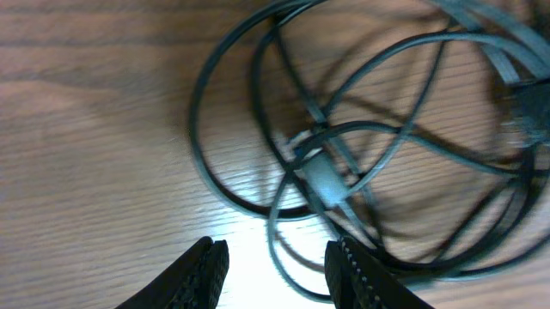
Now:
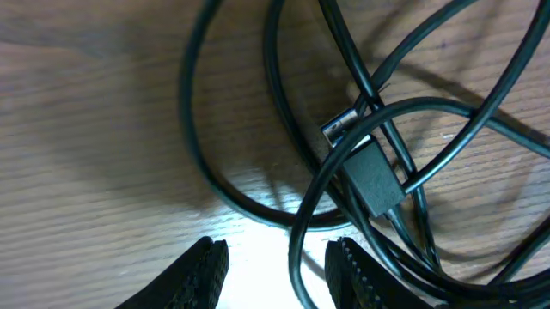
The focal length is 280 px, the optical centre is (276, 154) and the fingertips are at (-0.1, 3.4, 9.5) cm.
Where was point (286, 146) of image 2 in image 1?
[266, 156]
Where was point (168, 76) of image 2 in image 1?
[179, 108]
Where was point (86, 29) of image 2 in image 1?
[125, 75]
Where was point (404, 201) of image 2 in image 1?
[355, 197]
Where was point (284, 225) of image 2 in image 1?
[266, 216]
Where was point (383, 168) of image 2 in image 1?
[332, 172]
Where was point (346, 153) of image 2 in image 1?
[302, 160]
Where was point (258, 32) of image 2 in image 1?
[244, 75]
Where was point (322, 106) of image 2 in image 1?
[291, 127]
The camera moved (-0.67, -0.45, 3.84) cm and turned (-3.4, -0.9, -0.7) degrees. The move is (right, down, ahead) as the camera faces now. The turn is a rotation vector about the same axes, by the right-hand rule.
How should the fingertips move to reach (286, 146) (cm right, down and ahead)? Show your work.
Same point in image 1: (266, 156)
Lens distortion: small
Corrected for the turn = (266, 156) rotated by (3.4, 0.9, 0.7) degrees = (270, 139)
Parallax in x = 270 - 286 = -16 px
Pixels from centre = 270 - 276 = -6 px
Depth = (focal length * move right - pixels from centre * move ahead) / parallax = (280 * (-0.67) - (-6) * 3.84) / (-16) = (-187.6 - (-23.04)) / (-16) = -164.56 / (-16) = 10.3 cm
Right of the camera = (x - centre x) * depth / focal length = (286 - 276) * 10.3 / 280 = 0.4 cm
Down from the camera = (y - centre y) * depth / focal length = (146 - 154) * 10.3 / 280 = -0.3 cm
Offset = (right, down, depth) - fingertips = (0.4, -0.3, 10.3) - (-0.1, 3.4, 9.5) = (0.5, -3.7, 0.8) cm
Between the fingers? no
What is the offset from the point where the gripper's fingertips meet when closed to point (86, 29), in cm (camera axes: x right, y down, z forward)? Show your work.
Same point in image 1: (125, 75)
Lens distortion: small
Corrected for the turn = (125, 75) rotated by (3.4, 0.9, 0.7) degrees = (129, 56)
Parallax in x = 129 - 86 = 43 px
Pixels from centre = 129 - 276 = -147 px
Depth = (focal length * move right - pixels from centre * move ahead) / parallax = (280 * (-0.67) - (-147) * 3.84) / 43 = (-187.6 - (-564.48)) / 43 = 376.88 / 43 = 8.8 cm
Right of the camera = (x - centre x) * depth / focal length = (86 - 276) * 8.8 / 280 = -6.0 cm
Down from the camera = (y - centre y) * depth / focal length = (29 - 154) * 8.8 / 280 = -3.9 cm
Offset = (right, down, depth) - fingertips = (-6.0, -3.9, 8.8) - (-0.1, 3.4, 9.5) = (-5.9, -7.3, -0.7) cm
Between the fingers? no
